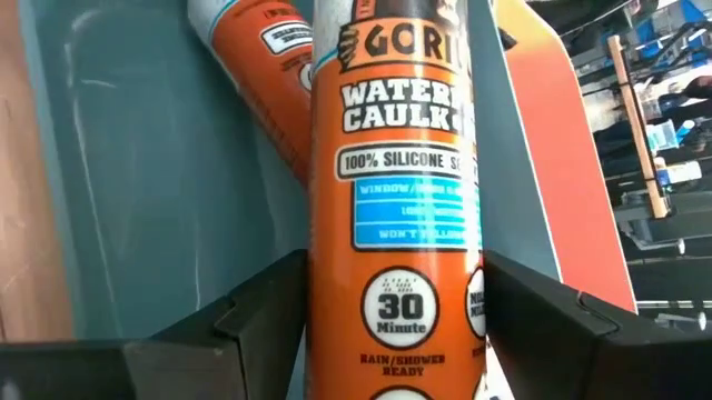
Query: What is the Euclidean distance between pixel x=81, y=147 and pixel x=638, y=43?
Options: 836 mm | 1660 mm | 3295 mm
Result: 3295 mm
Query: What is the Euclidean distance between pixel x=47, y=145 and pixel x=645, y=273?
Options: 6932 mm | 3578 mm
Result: 3578 mm
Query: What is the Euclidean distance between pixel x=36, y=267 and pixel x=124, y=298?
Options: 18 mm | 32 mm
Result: 32 mm
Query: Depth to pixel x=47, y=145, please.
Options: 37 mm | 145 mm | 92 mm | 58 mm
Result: 145 mm
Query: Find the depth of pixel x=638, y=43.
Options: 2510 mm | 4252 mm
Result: 2510 mm
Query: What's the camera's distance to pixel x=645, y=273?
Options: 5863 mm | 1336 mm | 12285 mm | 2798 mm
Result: 2798 mm
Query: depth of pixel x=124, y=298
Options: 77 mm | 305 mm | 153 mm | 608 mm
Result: 153 mm
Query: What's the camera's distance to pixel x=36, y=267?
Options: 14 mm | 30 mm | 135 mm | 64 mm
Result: 135 mm
